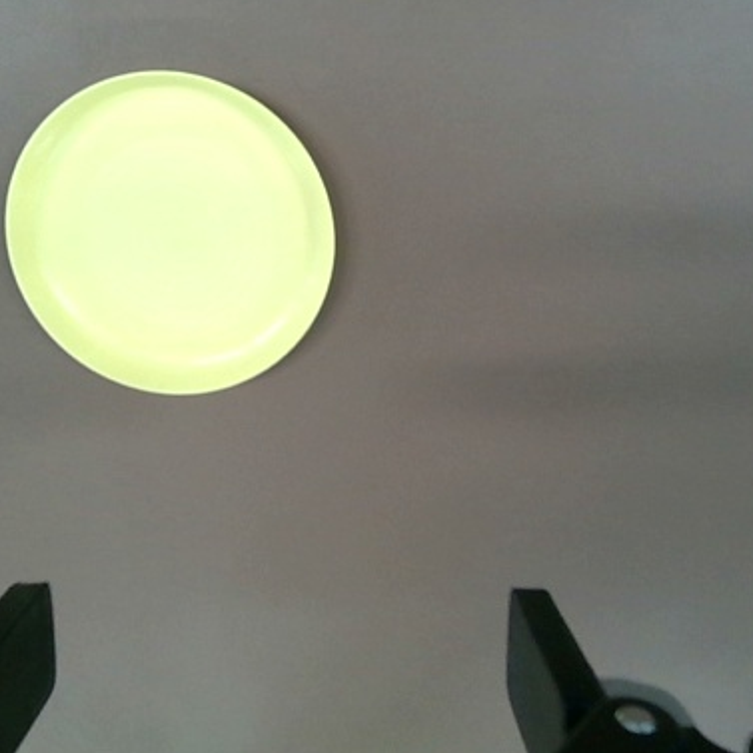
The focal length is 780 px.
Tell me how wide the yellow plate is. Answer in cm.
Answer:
~18.5cm
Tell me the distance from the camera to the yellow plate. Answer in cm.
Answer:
~44.7cm
